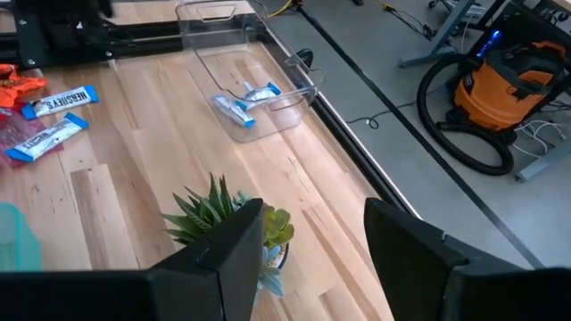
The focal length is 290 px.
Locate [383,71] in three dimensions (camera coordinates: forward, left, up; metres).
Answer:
(2.347, -0.748, 0.721)

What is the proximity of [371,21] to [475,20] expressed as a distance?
3.891 ft

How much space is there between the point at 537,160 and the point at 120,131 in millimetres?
2520

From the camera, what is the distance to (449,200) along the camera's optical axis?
1708mm

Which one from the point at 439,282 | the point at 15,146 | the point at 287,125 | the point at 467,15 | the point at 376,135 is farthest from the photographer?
the point at 467,15

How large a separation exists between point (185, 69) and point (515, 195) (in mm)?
2157

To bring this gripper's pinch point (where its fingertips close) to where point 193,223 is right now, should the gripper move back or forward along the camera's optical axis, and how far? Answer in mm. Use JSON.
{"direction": "forward", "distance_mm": 185}

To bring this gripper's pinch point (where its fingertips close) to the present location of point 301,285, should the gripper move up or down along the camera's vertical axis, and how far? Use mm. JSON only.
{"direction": "down", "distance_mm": 144}

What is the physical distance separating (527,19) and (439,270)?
9.279 ft

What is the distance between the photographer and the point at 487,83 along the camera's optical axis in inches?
76.66

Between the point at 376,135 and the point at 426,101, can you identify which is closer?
the point at 376,135

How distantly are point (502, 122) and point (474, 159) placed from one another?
0.405 metres

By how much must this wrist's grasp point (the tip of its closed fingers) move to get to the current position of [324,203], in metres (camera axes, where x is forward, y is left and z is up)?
(0.345, -0.042, -0.049)

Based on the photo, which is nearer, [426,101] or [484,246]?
[484,246]

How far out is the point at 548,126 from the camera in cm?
241.8

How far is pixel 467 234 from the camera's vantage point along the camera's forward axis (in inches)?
62.63

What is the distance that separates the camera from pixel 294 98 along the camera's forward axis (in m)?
0.452

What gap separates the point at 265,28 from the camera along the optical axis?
0.662 m

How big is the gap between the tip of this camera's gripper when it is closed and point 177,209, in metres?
0.331

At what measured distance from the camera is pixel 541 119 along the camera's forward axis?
8.052ft

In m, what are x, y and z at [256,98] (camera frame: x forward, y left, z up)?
(0.522, 0.062, 0.112)

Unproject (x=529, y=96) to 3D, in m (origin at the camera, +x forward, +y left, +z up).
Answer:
(1.855, -1.543, 0.413)

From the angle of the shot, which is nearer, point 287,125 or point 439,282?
point 439,282

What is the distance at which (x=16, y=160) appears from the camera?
0.372 m

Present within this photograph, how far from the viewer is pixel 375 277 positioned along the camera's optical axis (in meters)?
0.404

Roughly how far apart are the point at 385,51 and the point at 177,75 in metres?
2.412

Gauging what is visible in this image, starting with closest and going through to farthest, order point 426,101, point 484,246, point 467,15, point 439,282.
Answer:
point 439,282
point 484,246
point 426,101
point 467,15
